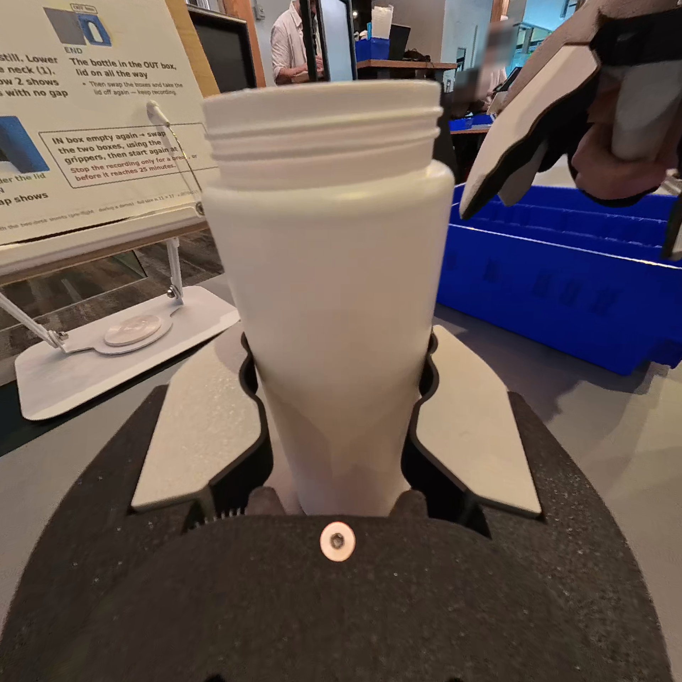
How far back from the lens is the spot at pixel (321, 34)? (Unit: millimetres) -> 636 mm
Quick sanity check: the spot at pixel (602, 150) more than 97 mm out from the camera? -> Yes
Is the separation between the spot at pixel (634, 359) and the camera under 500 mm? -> Yes
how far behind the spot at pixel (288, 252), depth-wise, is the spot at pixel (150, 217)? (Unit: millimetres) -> 177 mm
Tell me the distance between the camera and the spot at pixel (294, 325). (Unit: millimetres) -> 77 mm
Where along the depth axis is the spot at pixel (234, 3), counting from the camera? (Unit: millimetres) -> 2040 mm
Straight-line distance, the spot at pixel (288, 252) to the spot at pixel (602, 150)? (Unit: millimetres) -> 228 mm
